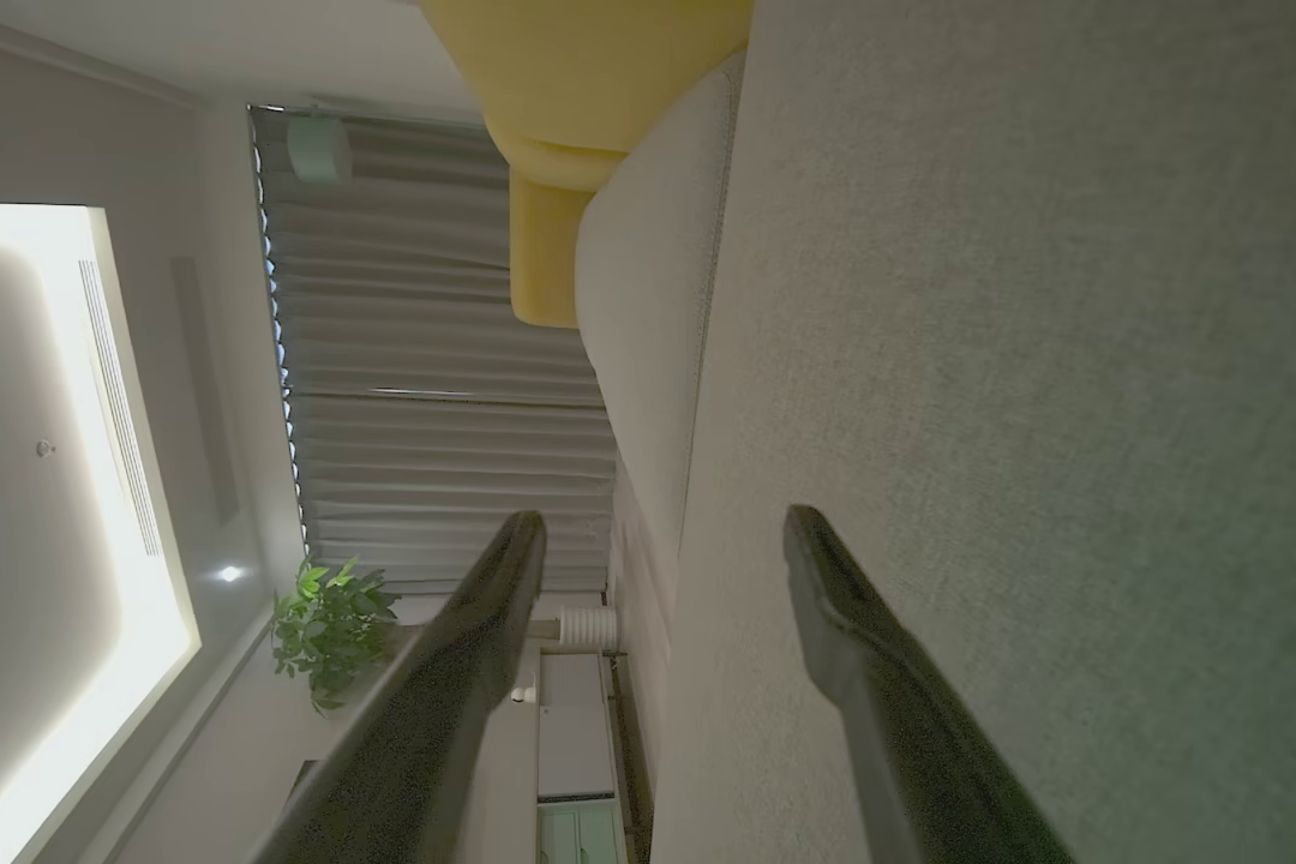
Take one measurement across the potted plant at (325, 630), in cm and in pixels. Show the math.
Real span ≈ 76.7 cm
Edges: (287, 673), (380, 570)
Span in pixels = √((380 - 287)² + (673 - 570)²) = 139 px
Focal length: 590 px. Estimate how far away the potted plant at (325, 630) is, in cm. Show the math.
Depth = focal length × real span / span in pixels = 590 × 76.7 / 139 = 325.6 cm
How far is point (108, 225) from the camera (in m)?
2.435
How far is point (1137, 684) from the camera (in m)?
0.108
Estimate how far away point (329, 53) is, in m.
1.917
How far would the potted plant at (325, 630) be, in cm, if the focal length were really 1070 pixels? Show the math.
Depth = focal length × real span / span in pixels = 1070 × 76.7 / 139 = 590.4 cm
